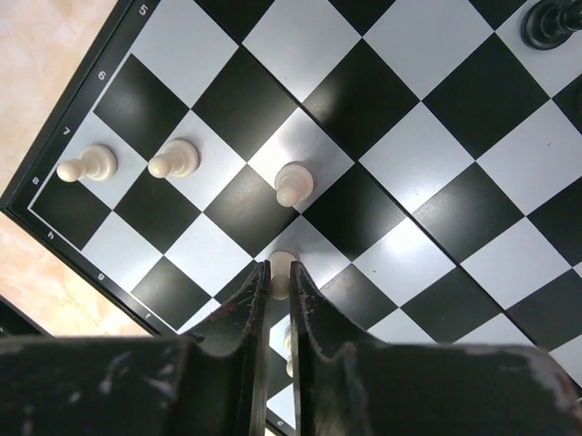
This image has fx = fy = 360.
[request] Robot, is the black-and-white checkered chessboard at x=433, y=127 under 5 cm from your finger tips?
[reply] No.
[request] What about the white pawn at x=95, y=163, within 4 cm of the jaw tips?
[reply] No.
[request] How far are the gripper fingertips from the black pawn at x=552, y=20?
[reply] 12.5 cm.
